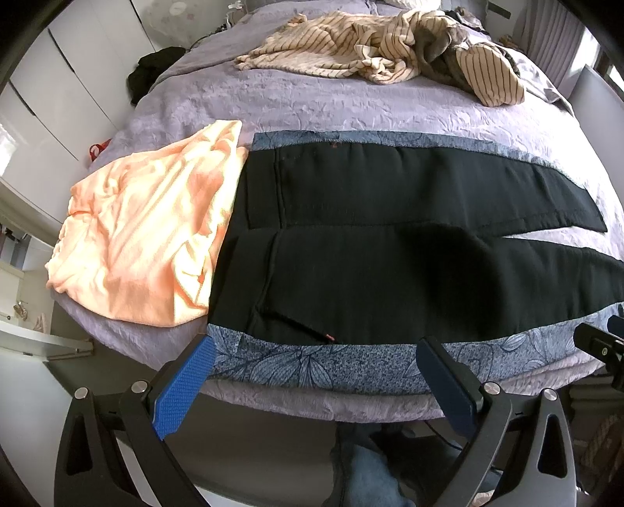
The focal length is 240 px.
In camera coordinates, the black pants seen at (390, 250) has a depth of 26.3 cm.
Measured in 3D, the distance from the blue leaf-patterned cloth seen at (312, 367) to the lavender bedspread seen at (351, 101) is 45.1 cm.
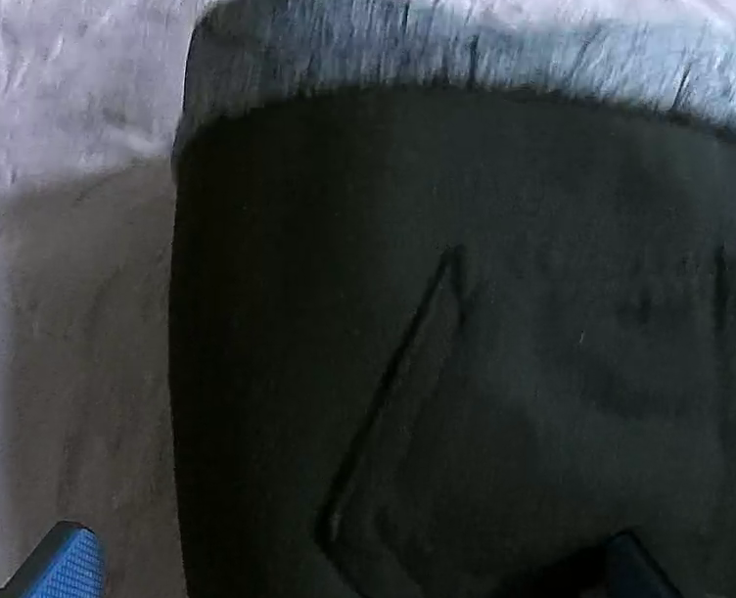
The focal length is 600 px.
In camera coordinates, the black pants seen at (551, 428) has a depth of 11.9 cm.
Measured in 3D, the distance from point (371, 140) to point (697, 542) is 12.0 cm.
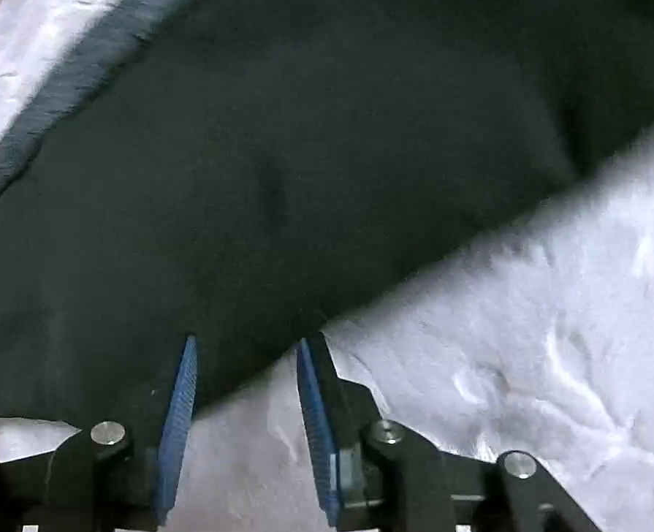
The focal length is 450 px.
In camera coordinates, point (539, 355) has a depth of 11.5 cm.
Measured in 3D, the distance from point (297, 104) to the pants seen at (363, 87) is 2.5 cm.
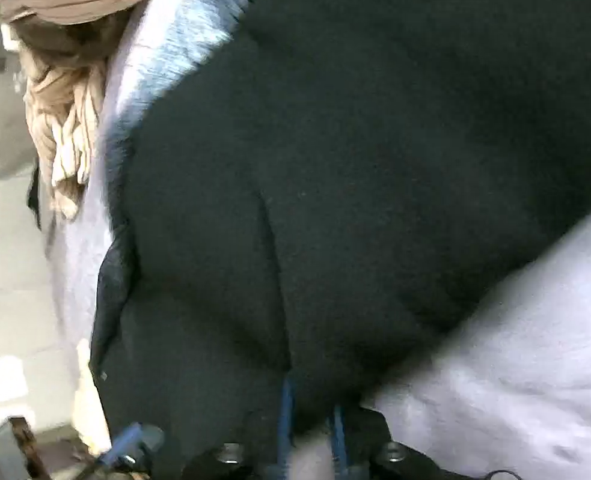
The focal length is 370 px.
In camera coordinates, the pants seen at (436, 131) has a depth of 8.8 cm.
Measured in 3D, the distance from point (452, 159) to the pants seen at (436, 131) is 0.9 cm.
